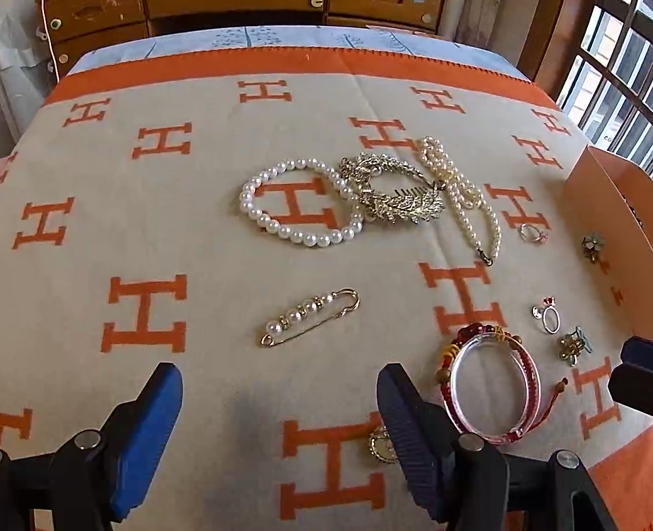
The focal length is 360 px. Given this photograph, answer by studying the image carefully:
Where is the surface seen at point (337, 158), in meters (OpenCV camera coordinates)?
(0.009, -0.076, 0.247)

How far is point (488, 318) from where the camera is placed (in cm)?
18.7

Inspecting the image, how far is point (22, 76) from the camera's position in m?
0.68

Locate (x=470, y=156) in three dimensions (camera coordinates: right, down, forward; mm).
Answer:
(124, -91, 275)

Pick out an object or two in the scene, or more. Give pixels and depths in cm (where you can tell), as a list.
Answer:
- red bangle (492,383)
- pearl pin (312,318): 17.5 cm
- pearl bracelet (300,202)
- gold hair comb (399,197): 21.9 cm

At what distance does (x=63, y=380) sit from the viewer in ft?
0.44

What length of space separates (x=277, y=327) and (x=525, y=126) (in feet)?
1.16

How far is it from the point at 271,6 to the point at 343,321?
0.96 metres

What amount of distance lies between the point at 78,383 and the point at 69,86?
35.8 cm

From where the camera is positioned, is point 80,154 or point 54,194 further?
point 80,154

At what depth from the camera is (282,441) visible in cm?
13.9

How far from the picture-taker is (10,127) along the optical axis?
0.74 metres

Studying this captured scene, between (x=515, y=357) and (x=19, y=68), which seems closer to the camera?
(x=515, y=357)

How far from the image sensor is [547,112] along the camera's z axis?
0.38 m

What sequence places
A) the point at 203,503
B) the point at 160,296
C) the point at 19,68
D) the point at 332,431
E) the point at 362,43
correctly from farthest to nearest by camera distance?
the point at 19,68
the point at 362,43
the point at 160,296
the point at 332,431
the point at 203,503

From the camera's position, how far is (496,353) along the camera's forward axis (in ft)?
0.58

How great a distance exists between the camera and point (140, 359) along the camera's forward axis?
0.489 ft

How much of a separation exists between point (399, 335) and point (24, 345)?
0.20 meters
